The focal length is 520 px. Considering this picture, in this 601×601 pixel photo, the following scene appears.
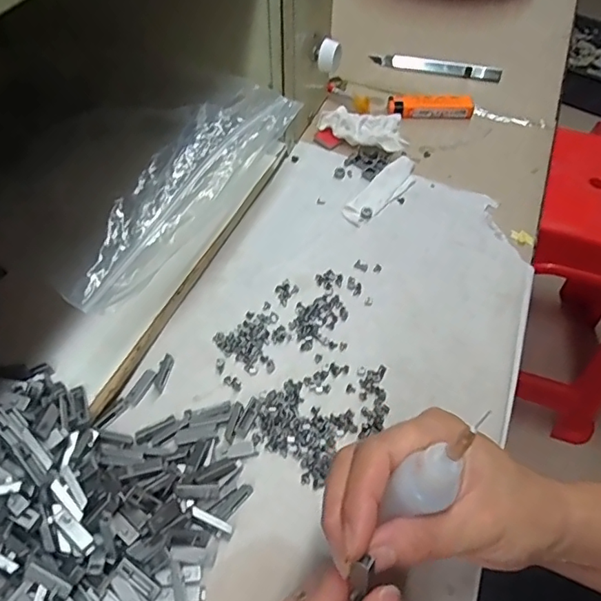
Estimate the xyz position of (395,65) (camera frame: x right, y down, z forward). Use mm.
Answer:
(103, -254, 562)

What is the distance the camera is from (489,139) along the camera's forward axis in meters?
0.481

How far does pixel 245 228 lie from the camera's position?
412 mm

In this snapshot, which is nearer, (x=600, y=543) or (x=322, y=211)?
(x=600, y=543)

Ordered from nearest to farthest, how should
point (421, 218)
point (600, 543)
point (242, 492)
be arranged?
point (600, 543), point (242, 492), point (421, 218)

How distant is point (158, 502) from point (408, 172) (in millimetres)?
324

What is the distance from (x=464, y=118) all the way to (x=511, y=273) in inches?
7.61

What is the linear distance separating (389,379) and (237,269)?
140 mm

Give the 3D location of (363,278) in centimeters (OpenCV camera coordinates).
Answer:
(4.6, -1.6, 37.9)

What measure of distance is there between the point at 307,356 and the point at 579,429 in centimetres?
90.6

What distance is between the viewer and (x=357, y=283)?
37.7 cm

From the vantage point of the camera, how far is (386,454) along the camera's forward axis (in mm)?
205

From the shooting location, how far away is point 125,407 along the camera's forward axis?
314mm

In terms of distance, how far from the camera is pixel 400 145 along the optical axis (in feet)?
1.472

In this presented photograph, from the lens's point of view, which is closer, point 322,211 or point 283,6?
point 283,6

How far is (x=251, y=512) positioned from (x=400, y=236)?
9.13 inches

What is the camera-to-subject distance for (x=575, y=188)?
0.798m

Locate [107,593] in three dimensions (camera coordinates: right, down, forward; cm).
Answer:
(-9.4, 14.2, 25.1)

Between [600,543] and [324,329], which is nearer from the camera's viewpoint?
[600,543]

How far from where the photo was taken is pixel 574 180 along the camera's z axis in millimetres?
806

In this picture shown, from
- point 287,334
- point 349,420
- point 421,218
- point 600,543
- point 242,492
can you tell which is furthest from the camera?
point 421,218

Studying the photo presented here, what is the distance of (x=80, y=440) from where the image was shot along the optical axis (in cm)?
28.5

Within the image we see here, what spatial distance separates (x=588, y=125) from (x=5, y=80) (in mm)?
1802
